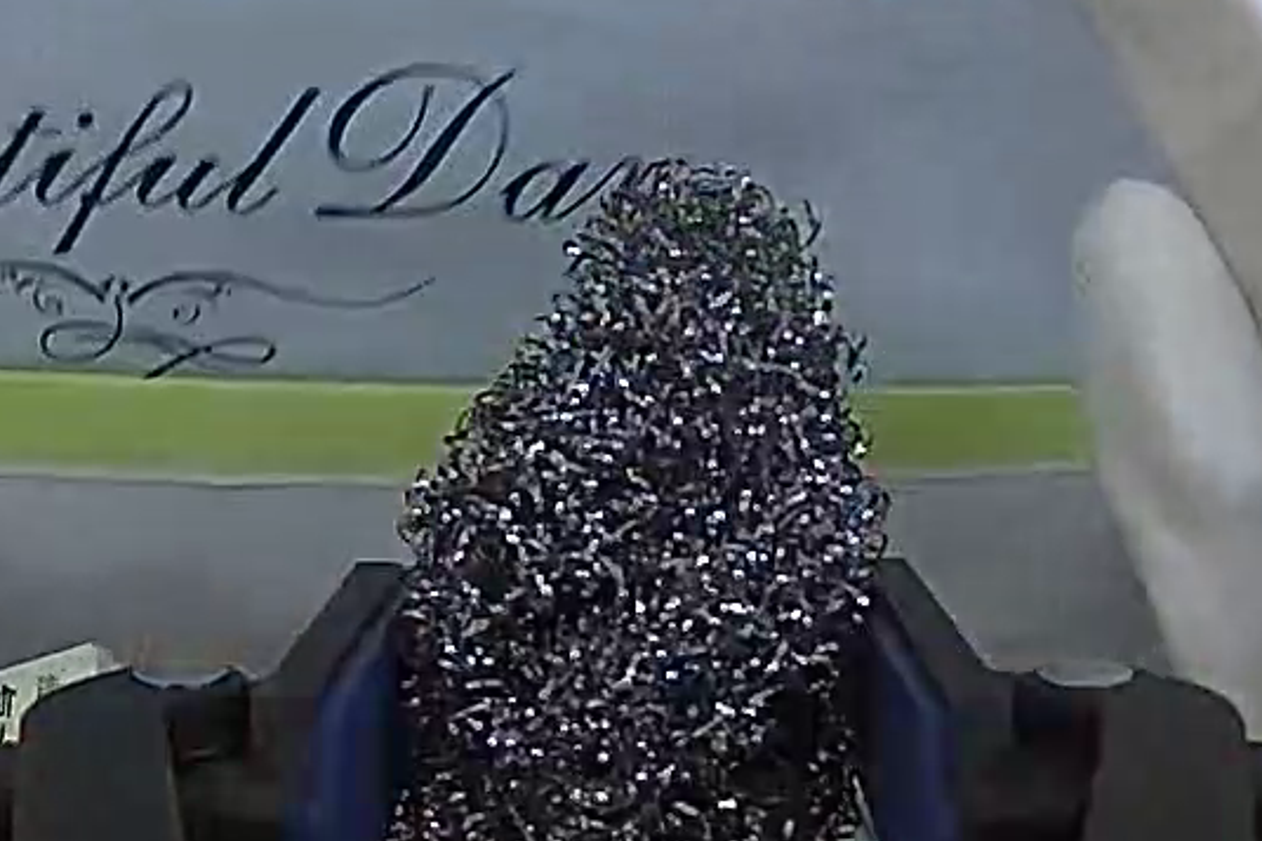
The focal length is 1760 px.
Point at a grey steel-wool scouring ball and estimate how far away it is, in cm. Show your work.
Position in the image: (651, 519)
Opposite edges: (405, 611), (856, 637)
Span in the image = √((856 − 405)² + (637 − 611)²) = 452 px
Actual span ≈ 3.4 cm
Depth = focal length × actual span ÷ span in the image = 1760 × 3.4 ÷ 452 = 13.2 cm
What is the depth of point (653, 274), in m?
0.143
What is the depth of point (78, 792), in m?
0.087
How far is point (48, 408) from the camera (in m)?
0.266
